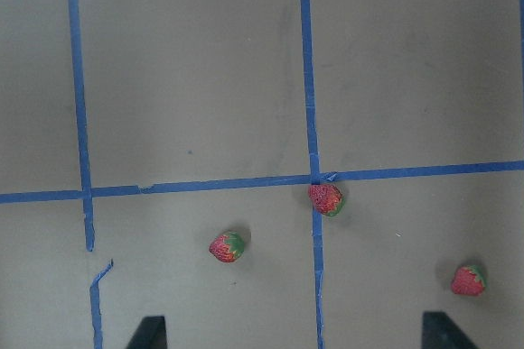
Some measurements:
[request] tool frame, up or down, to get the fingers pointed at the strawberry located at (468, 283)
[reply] down
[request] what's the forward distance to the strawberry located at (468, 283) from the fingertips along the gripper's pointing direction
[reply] 268mm
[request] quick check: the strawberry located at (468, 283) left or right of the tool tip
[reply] right
